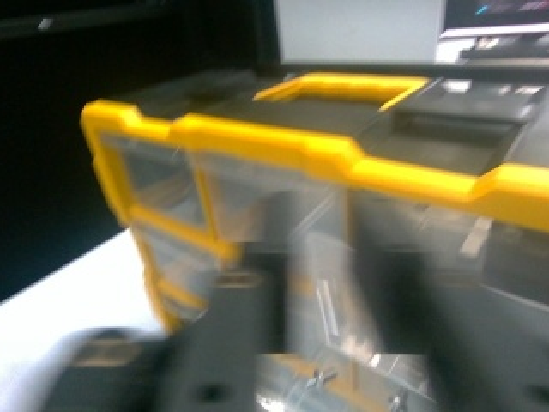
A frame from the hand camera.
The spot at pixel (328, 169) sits 17.6 centimeters from the camera.
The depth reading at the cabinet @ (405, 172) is 15.9 centimeters.
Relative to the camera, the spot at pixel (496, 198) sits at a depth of 13.2 centimeters.
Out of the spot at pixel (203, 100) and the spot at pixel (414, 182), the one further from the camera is the spot at pixel (203, 100).
